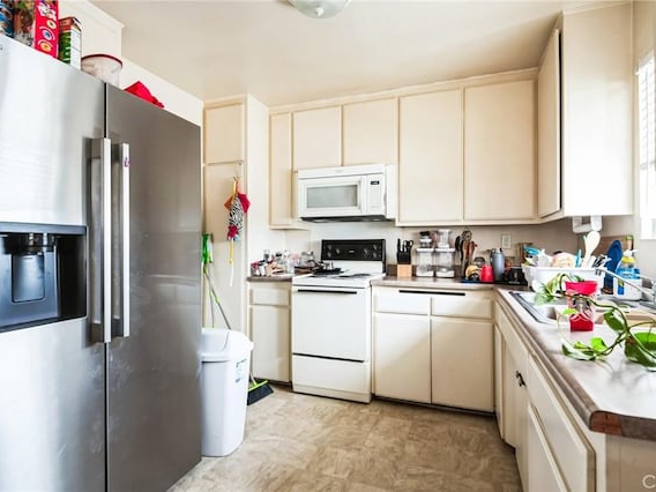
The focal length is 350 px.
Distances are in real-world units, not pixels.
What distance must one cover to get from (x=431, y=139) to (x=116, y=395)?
8.09 feet

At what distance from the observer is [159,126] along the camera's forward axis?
155cm

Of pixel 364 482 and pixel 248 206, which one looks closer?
pixel 364 482

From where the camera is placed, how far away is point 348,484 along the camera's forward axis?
5.42 ft

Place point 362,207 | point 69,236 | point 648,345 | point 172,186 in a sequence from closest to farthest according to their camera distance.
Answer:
point 648,345, point 69,236, point 172,186, point 362,207

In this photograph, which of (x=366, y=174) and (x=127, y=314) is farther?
(x=366, y=174)

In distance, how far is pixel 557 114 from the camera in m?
1.87

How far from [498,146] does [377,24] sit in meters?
1.20

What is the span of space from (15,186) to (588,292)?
1.88 meters

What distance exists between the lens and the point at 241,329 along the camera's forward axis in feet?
9.48

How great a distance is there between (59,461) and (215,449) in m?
0.86

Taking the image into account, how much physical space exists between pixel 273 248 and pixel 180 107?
1380 millimetres

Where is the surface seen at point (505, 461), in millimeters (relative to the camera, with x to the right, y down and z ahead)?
(927, 1123, 1776)

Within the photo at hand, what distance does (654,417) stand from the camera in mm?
528

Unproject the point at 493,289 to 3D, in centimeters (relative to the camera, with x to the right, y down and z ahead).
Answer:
(107, 28, 219)

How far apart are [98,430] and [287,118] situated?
102 inches

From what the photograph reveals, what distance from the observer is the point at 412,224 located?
272 centimetres

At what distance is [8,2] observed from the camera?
4.29 feet

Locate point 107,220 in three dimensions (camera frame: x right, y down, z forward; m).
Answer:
(-0.77, -0.09, 1.27)

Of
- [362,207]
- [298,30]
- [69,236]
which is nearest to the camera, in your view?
[69,236]

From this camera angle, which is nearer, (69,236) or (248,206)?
(69,236)

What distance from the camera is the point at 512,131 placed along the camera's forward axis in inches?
95.3

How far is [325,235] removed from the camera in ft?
10.6
